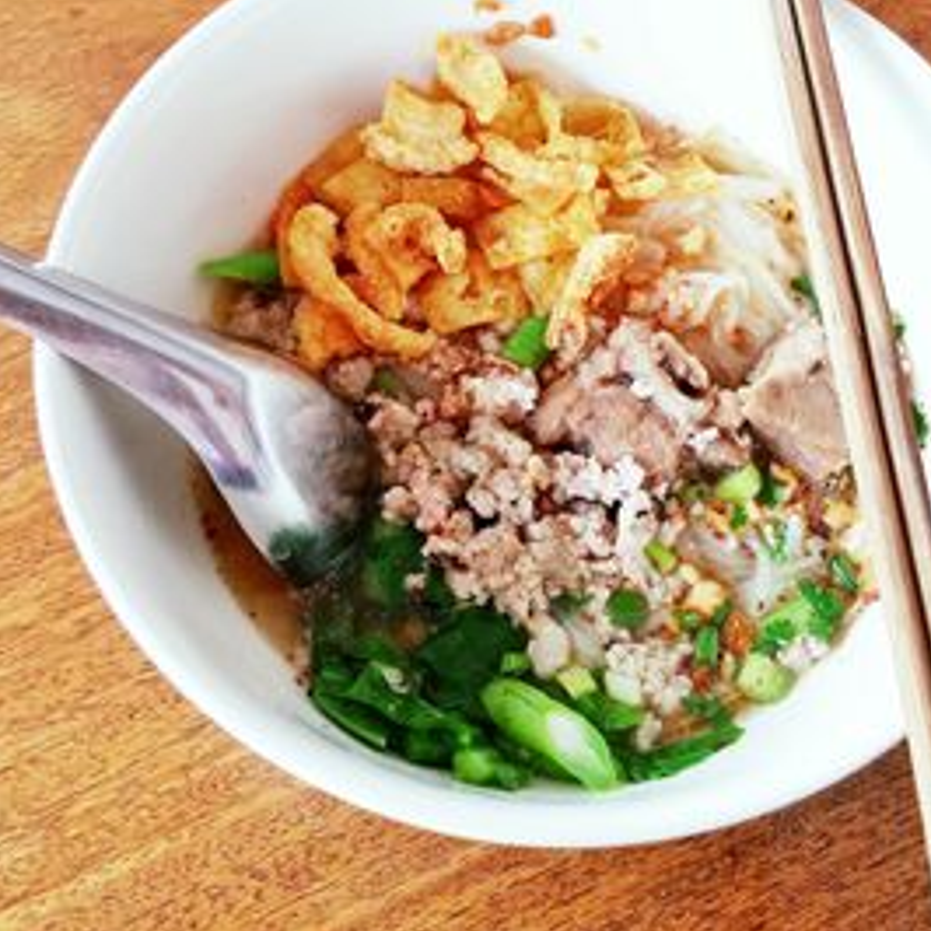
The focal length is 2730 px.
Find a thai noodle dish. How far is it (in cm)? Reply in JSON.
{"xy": [561, 428], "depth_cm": 54.2}
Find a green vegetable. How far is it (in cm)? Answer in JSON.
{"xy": [551, 733], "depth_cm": 50.8}
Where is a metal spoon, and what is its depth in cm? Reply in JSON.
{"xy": [138, 355], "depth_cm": 49.7}
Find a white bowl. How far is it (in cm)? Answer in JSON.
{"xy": [680, 75], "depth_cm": 57.1}
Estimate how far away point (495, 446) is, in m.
0.537
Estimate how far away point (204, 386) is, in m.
0.508
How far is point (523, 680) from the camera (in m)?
0.519
